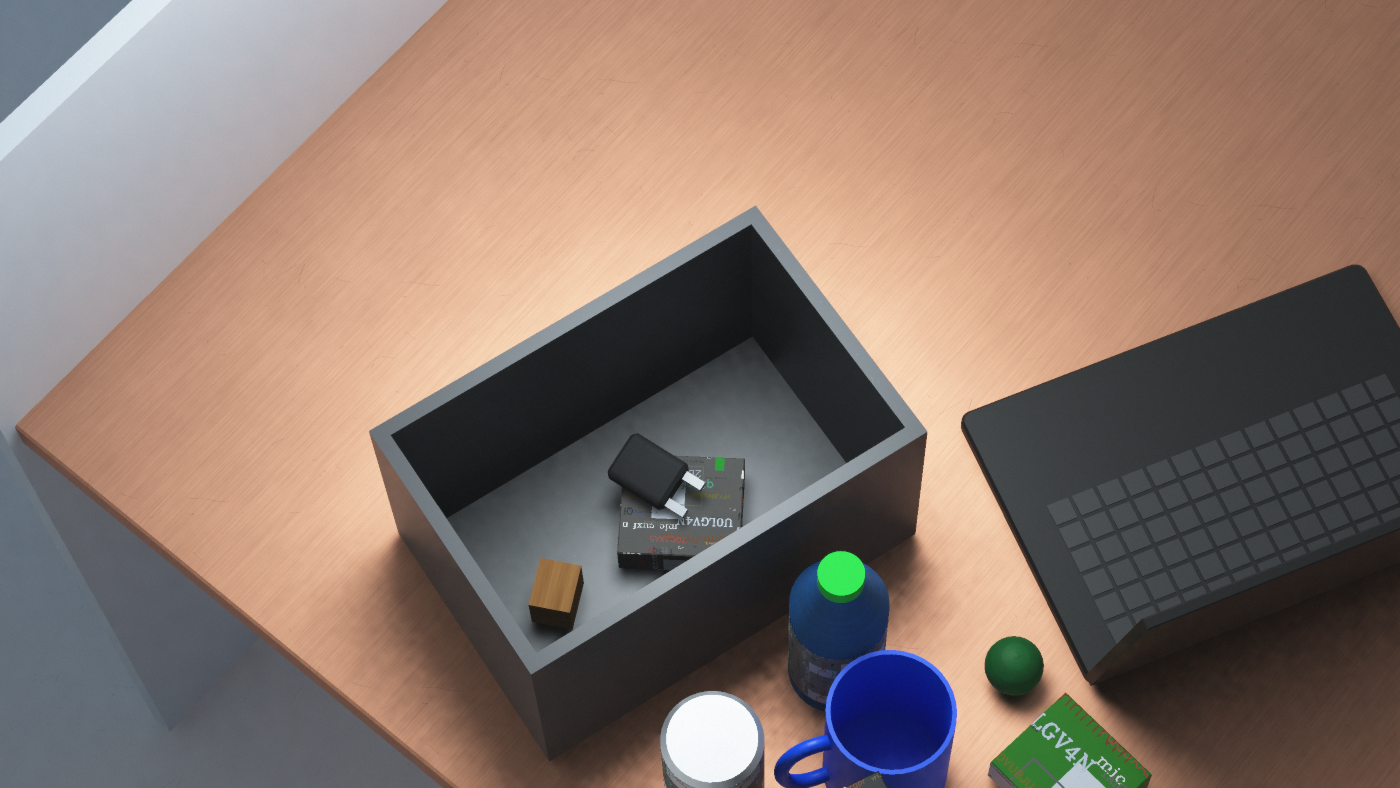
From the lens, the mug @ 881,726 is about 1.97 metres away.
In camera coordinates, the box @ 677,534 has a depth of 2.00 metres.
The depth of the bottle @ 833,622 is 1.86 metres.
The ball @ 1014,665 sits 1.95 metres from the camera.
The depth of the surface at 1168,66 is 2.19 metres.
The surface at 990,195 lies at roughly 2.15 metres from the camera.
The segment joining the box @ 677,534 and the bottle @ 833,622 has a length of 0.18 metres.
